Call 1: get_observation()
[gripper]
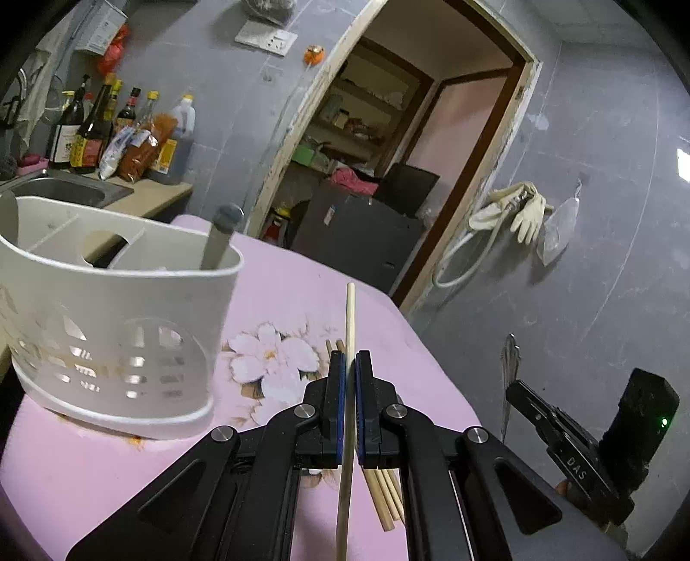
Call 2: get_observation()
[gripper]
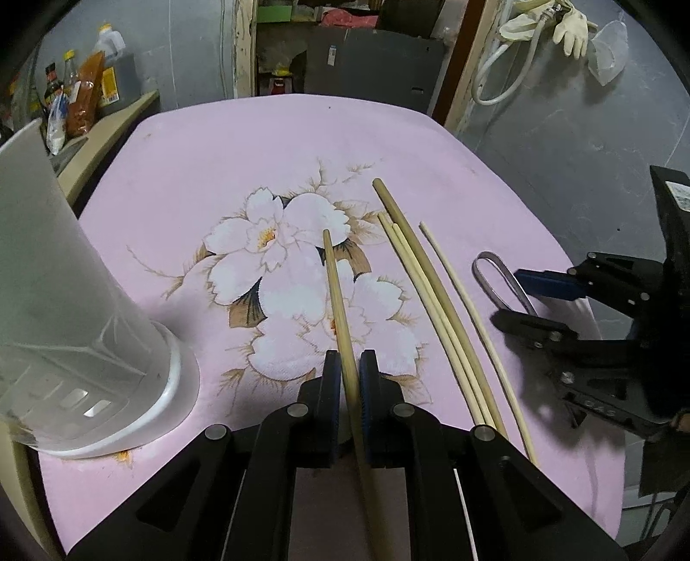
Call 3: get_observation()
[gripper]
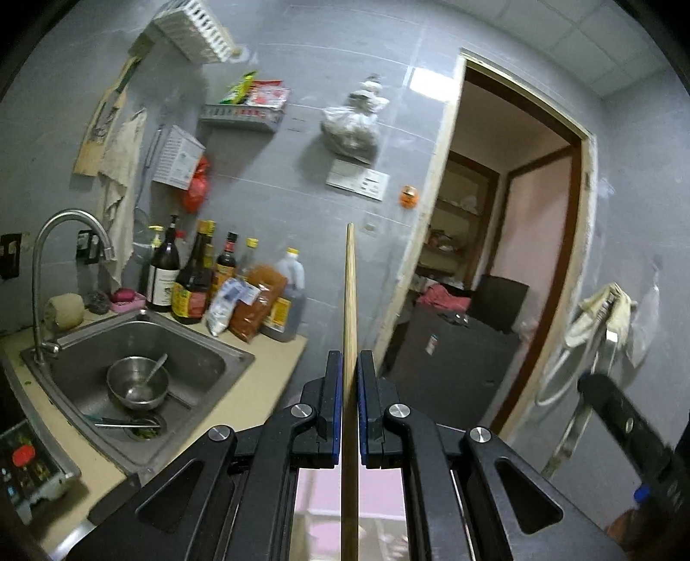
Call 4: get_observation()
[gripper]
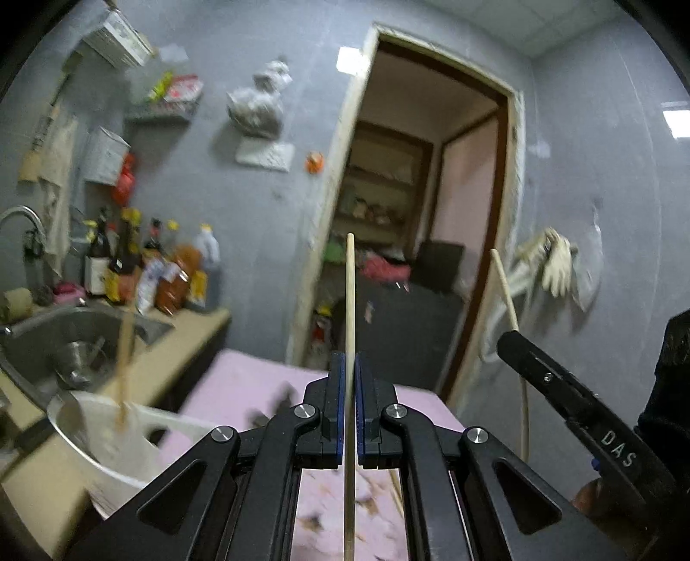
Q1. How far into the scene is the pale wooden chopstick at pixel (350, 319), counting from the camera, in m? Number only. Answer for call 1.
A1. 0.16

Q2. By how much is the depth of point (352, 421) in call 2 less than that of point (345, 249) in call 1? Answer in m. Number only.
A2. 1.23

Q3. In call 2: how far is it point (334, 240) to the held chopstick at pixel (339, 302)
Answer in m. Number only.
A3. 0.05

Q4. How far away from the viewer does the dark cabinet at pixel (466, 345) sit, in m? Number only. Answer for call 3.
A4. 1.21

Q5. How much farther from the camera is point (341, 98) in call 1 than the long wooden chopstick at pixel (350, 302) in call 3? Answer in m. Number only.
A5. 1.54

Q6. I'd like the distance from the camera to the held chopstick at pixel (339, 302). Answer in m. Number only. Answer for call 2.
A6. 0.15

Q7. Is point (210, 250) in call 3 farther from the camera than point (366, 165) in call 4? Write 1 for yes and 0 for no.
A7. 0

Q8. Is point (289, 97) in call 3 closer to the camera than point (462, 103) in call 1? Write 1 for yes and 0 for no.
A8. 1

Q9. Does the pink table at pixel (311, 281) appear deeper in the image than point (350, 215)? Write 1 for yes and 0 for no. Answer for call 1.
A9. 0

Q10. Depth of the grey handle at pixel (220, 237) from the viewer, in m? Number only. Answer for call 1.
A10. 0.14

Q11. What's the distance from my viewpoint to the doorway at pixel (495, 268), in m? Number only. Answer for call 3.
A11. 1.75

